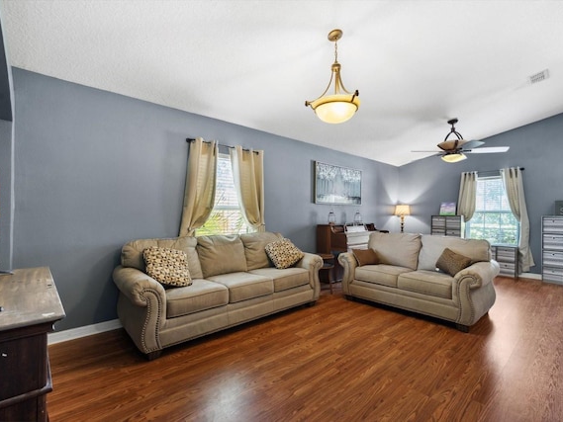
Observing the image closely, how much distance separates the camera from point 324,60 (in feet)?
9.52

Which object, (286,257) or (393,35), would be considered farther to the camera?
(286,257)

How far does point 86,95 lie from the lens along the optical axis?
2.84 metres

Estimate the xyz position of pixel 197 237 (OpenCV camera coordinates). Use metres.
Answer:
(-1.06, 0.34, 3.46)

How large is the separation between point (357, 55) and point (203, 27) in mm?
1576

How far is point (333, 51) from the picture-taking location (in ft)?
9.14

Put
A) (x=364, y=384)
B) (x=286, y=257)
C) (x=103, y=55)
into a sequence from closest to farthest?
1. (x=364, y=384)
2. (x=103, y=55)
3. (x=286, y=257)

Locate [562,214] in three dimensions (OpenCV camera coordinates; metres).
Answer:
(5.13, 0.07, 5.05)

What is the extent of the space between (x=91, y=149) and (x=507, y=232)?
24.5 feet

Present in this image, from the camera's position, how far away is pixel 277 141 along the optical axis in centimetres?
460

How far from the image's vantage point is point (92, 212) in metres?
2.87

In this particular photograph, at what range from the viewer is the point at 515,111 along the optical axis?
4793mm

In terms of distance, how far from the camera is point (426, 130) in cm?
520

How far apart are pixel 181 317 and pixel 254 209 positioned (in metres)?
1.98

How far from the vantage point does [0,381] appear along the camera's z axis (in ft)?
3.41

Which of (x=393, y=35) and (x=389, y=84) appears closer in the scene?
(x=393, y=35)

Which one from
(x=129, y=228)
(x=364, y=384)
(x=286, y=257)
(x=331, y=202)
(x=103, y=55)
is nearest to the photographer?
(x=364, y=384)

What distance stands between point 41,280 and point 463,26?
4056mm

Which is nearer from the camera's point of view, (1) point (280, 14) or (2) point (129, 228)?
(1) point (280, 14)

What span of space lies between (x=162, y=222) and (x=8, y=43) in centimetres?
202

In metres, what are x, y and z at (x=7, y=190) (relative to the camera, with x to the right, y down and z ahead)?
(-2.30, -0.17, 2.31)

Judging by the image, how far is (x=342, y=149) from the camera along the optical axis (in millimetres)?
5694

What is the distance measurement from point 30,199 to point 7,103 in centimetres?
87
